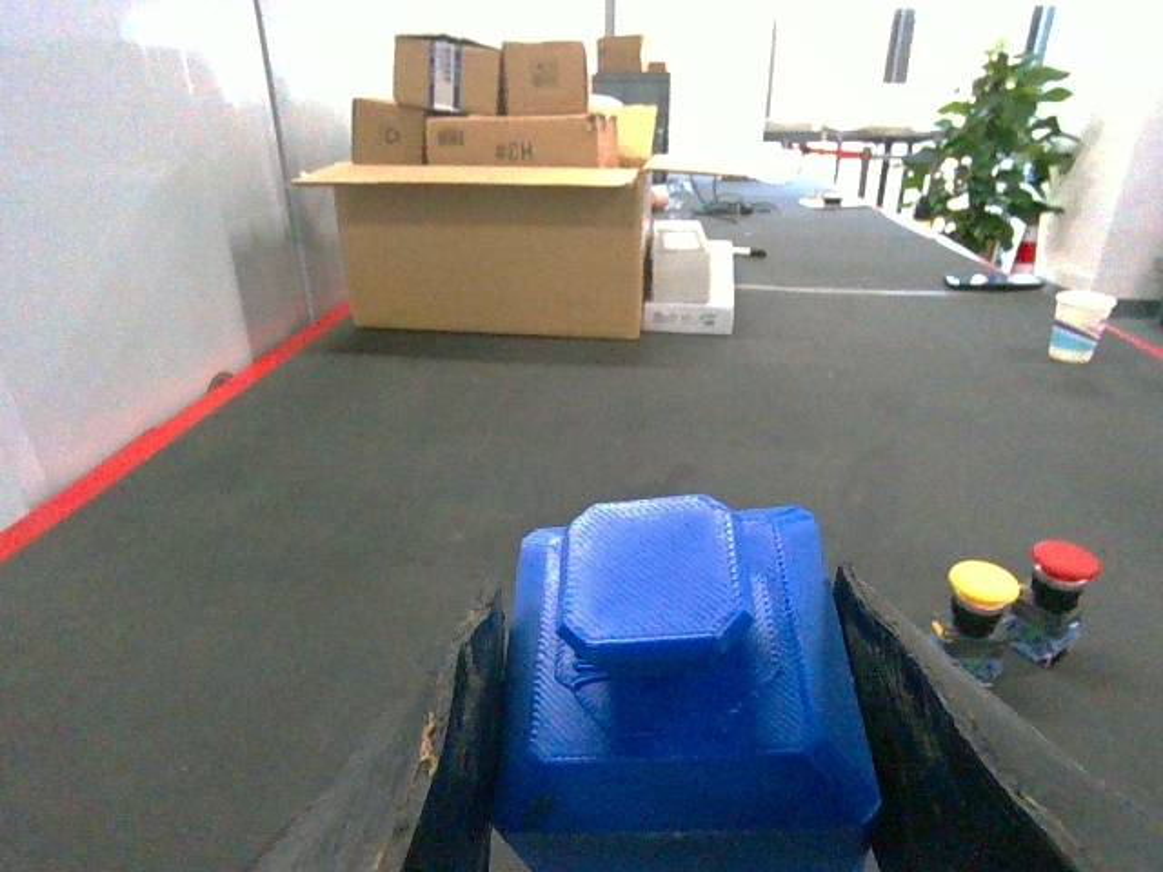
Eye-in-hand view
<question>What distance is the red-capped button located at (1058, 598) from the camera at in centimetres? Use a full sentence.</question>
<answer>The camera is separated from the red-capped button located at (1058, 598) by 47.3 cm.</answer>
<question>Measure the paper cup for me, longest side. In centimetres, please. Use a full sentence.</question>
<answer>Based on the photo, the length of the paper cup is estimated at 10.1 cm.</answer>
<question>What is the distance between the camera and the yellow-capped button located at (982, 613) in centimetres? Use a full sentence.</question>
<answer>Seen from the camera, the yellow-capped button located at (982, 613) lies at a depth of 44.6 cm.</answer>
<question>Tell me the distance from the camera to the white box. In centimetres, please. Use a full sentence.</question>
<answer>The white box sits 113.5 cm from the camera.</answer>
